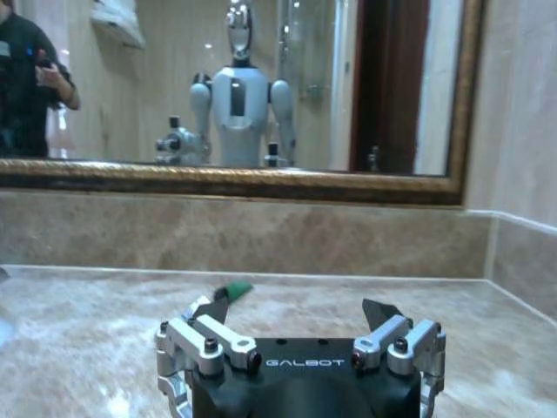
Of the point at (185,76) and the point at (420,286), nearest the camera position is the point at (420,286).
Of the point at (468,351) and the point at (77,169), nearest the camera position is the point at (468,351).
Of the point at (523,116) and the point at (90,70), nearest the camera position is the point at (523,116).
The point at (156,257) sits 616 mm from the camera.
